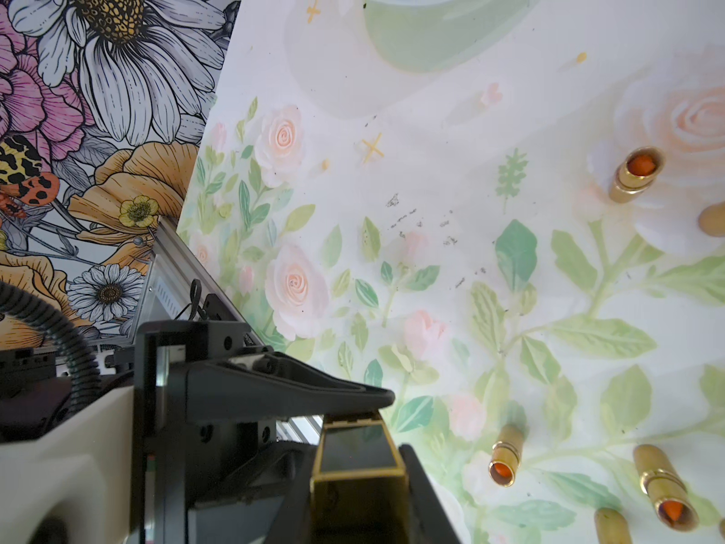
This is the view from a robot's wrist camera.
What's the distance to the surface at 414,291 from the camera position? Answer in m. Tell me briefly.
About 0.301m from the camera.
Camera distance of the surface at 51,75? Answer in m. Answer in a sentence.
The surface at 51,75 sits about 0.389m away.
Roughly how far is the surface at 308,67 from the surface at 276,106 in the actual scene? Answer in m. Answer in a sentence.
It comes to 0.065m.
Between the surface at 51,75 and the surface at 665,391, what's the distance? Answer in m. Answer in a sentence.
They're about 0.696m apart.
